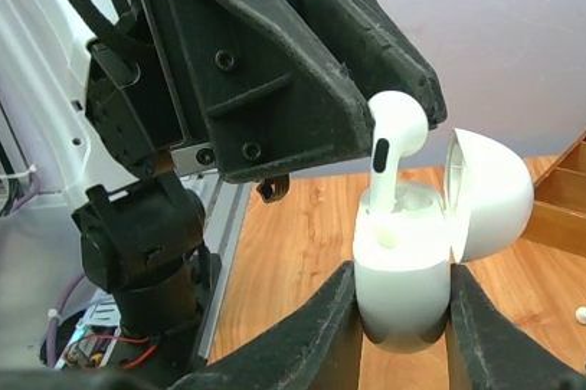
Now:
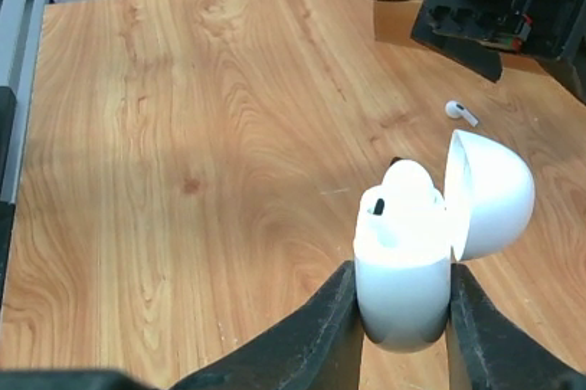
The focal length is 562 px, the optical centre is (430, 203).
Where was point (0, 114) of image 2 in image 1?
[211, 278]
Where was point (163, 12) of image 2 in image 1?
[340, 194]
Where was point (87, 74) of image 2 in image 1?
[275, 247]
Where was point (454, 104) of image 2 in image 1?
[584, 310]
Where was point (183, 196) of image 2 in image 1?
hidden
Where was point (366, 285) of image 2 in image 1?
moved
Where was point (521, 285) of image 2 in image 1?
out of view
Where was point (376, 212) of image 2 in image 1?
moved
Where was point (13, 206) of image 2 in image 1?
[205, 360]
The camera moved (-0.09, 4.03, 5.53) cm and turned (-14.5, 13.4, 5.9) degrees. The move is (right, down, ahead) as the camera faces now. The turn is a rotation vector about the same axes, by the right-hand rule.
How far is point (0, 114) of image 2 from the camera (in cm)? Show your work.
In image 1: (211, 278)
Lens distortion: too large to triangulate
Estimated depth ≈ 44.3 cm
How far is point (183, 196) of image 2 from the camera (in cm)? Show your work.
In image 1: hidden, so can't triangulate
Estimated depth ≈ 39.7 cm
